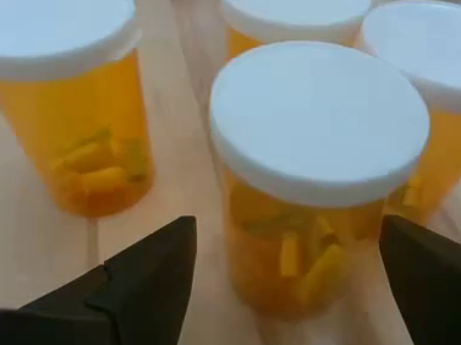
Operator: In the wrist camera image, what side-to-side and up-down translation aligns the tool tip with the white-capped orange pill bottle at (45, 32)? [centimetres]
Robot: 6.0 left, 5.2 up
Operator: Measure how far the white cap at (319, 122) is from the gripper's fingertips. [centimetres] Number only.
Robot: 4.1
